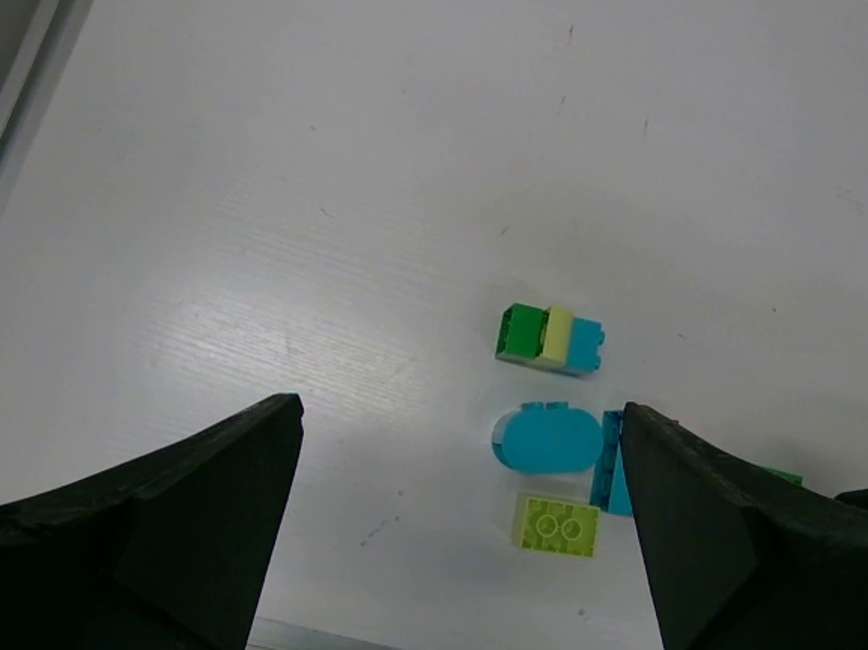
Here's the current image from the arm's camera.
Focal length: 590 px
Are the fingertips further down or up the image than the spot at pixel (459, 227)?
Down.
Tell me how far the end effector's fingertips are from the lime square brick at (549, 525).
~23.3 centimetres.
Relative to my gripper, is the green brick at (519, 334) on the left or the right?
Right.
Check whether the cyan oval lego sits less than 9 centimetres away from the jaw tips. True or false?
False.
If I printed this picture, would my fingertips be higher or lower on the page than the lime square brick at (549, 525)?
Higher.
